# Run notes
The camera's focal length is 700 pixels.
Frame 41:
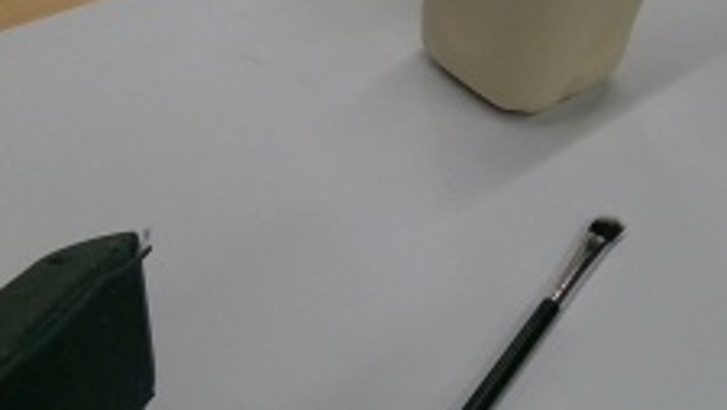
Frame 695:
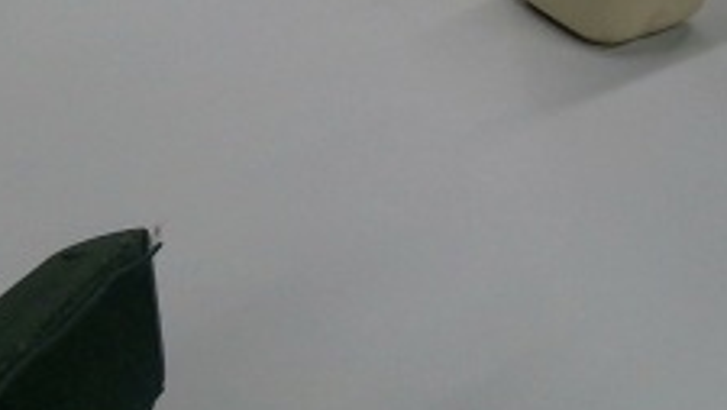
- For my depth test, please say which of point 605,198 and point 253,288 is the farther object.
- point 605,198
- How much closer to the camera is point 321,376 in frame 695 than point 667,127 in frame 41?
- 0.125 metres
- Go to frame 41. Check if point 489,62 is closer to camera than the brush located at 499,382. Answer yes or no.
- no
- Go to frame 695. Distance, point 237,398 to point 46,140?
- roughly 0.143 metres
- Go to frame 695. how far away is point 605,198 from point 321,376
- roughly 0.128 metres
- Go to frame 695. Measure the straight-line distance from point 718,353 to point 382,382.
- roughly 0.103 metres
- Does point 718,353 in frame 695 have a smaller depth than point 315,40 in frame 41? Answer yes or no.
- yes
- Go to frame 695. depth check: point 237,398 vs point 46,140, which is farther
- point 46,140
